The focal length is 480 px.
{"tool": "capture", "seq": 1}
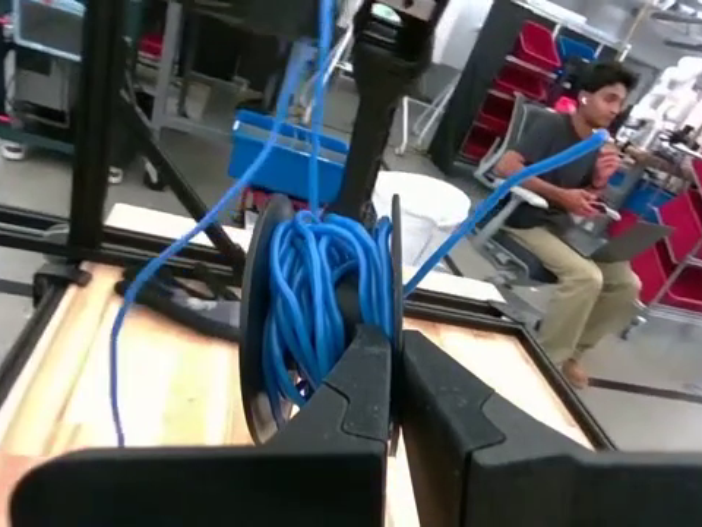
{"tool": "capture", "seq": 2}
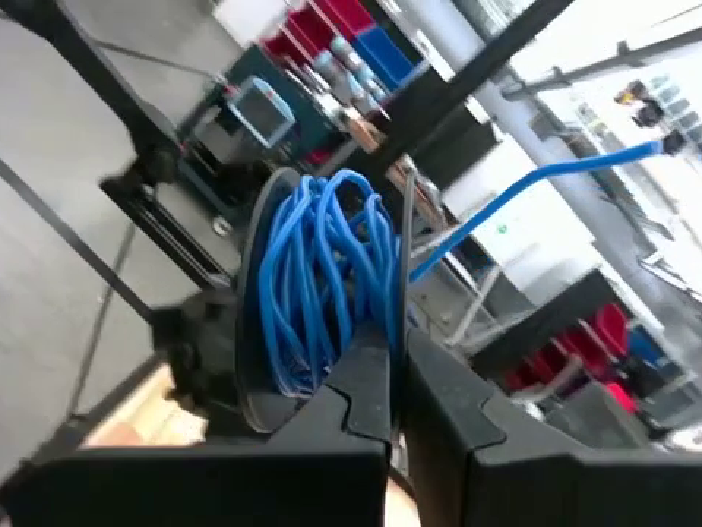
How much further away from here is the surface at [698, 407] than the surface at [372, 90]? 7.0 ft.
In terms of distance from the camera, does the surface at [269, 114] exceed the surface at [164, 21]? no
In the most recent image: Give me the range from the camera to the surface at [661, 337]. The camera is 16.3 ft from the surface at [661, 337].
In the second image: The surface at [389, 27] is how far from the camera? Approximately 15.2 ft.
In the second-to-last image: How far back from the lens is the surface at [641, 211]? 10.4 ft.
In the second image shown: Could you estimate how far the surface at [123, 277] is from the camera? About 6.1 ft.
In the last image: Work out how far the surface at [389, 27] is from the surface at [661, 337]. Estimated: 13.9 ft.
